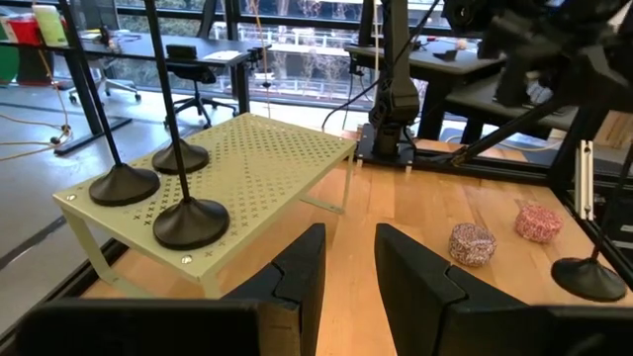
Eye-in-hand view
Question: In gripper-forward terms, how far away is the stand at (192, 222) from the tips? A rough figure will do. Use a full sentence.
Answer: The fingertips would come level with the stand at (192, 222) after a forward move of 16cm.

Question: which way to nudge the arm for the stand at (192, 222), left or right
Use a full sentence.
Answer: With respect to the fingers, the stand at (192, 222) is located on the left.

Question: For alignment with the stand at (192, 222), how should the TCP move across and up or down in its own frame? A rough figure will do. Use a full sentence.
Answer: The sideways and vertical offset from the gripper's axis to the stand at (192, 222) is 13cm left and 8cm down.

